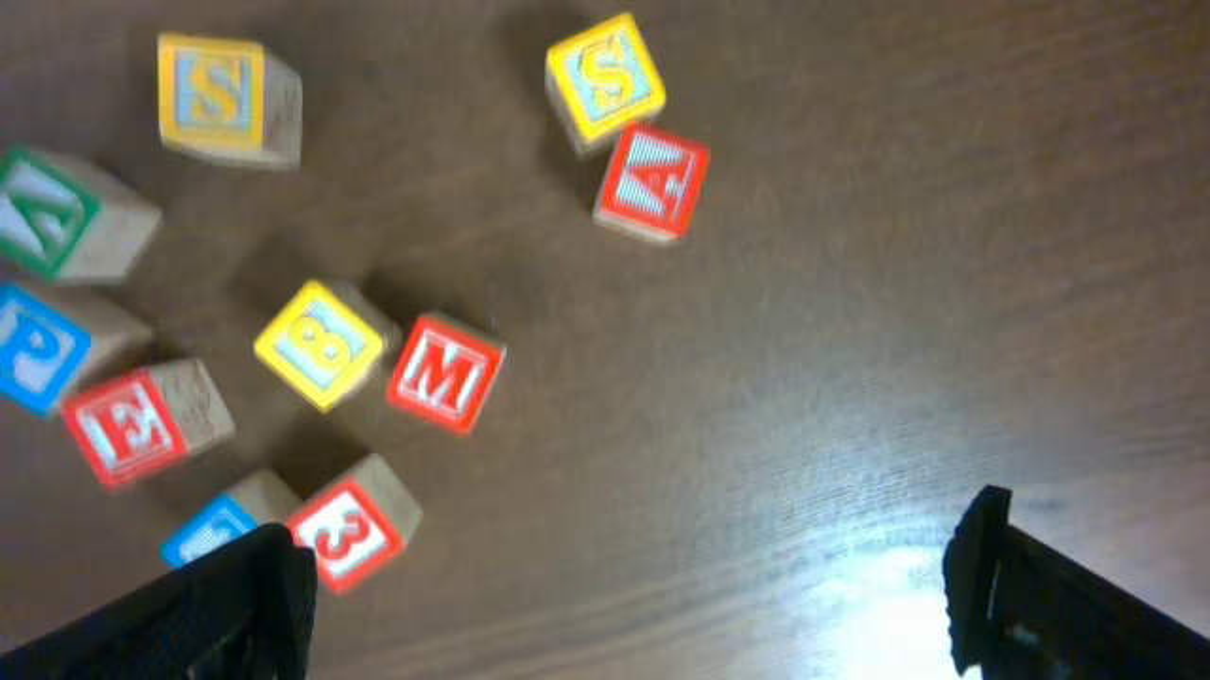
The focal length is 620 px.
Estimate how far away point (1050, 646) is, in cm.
7.3
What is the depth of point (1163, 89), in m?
0.245
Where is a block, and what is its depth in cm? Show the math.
Pixel: (655, 180)
Edges: (608, 169), (696, 200)
Size in the image = √((696 − 608)² + (200 − 169)²) = 93 px
Real size ≈ 3.0 cm
Distance from the camera = focal length × real size ÷ size in the image = 620 × 3.0 ÷ 93 = 20.0 cm
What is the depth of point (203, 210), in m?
0.217
